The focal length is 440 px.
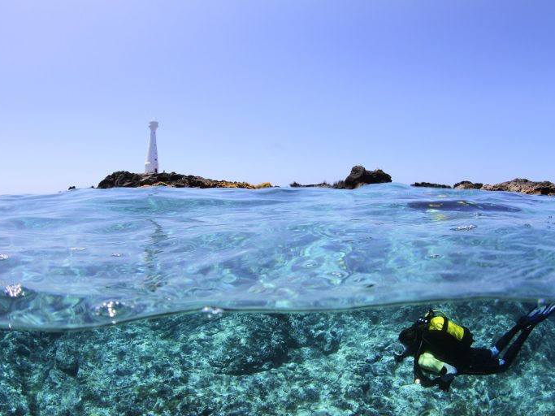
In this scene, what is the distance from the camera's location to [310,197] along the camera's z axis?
1345 centimetres

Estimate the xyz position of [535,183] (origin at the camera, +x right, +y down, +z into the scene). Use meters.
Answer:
(11.55, -1.11, 19.64)

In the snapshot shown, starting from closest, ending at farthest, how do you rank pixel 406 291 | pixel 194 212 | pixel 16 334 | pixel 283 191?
pixel 406 291, pixel 16 334, pixel 194 212, pixel 283 191

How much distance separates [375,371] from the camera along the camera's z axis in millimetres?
8140

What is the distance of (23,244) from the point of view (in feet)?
26.8

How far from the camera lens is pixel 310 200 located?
41.4 ft

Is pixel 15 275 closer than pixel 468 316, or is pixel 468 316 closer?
pixel 15 275

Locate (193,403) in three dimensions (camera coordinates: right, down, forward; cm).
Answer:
(-141, 329, 750)

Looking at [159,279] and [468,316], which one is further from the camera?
[468,316]

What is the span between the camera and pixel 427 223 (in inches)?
350

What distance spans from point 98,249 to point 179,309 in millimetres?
1977

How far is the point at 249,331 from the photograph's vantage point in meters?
8.38

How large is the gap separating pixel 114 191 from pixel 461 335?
12348 mm

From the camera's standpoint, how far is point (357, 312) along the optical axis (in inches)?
345

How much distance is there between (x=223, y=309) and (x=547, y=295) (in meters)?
5.20

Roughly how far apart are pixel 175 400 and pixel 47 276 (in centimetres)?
293

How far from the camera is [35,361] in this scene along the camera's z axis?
324 inches

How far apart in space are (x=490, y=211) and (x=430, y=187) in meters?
8.12

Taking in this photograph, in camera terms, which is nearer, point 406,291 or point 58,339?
point 406,291

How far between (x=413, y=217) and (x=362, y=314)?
8.00 ft

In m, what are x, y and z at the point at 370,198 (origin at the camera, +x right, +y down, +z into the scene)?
(2.70, -0.27, 12.78)

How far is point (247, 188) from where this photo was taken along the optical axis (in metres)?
18.3

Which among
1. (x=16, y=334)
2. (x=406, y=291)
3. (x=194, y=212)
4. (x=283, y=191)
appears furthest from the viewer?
(x=283, y=191)
